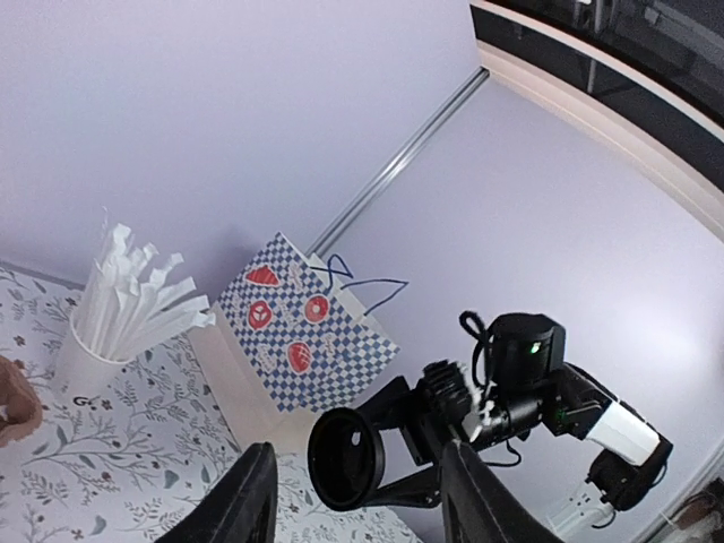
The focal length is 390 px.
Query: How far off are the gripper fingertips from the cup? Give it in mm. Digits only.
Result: 383
